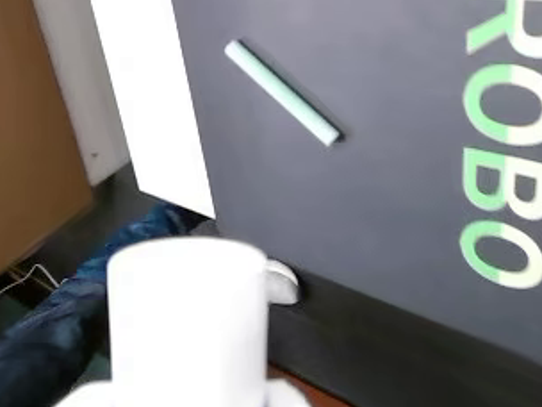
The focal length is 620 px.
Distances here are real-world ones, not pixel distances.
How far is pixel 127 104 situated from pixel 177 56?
2.98 inches

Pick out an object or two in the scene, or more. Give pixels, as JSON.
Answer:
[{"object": "white barrel", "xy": [188, 348]}]

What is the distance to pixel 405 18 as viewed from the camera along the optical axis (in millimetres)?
278

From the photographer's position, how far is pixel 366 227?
14.34 inches

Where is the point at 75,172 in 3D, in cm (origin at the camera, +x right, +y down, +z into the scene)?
(-18.0, -2.8, 55.9)

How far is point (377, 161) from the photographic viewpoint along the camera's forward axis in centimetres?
33.3

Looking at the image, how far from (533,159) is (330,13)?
113 millimetres

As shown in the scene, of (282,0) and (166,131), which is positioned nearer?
(282,0)

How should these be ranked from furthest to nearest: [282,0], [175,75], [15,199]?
1. [15,199]
2. [175,75]
3. [282,0]

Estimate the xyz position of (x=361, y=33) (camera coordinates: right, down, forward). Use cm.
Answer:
(4.4, -8.2, 29.4)

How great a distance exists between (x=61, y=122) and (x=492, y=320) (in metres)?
0.372

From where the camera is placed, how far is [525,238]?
0.308 meters

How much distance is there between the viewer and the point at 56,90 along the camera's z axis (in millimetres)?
511

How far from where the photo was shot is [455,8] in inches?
10.33

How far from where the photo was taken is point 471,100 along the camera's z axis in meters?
0.283

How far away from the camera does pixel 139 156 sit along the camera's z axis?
459mm

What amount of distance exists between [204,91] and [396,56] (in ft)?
0.441

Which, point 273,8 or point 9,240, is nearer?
point 273,8
